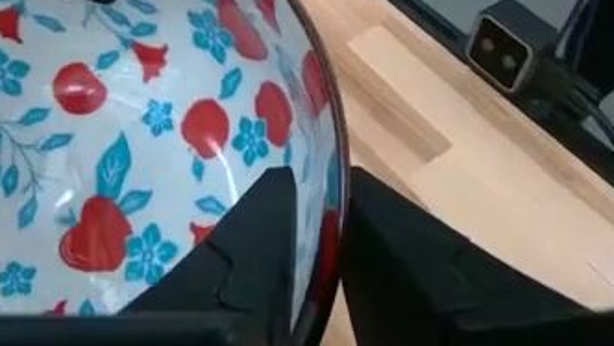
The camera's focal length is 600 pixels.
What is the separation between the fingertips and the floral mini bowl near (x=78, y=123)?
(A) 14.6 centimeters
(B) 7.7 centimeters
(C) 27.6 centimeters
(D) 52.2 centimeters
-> B
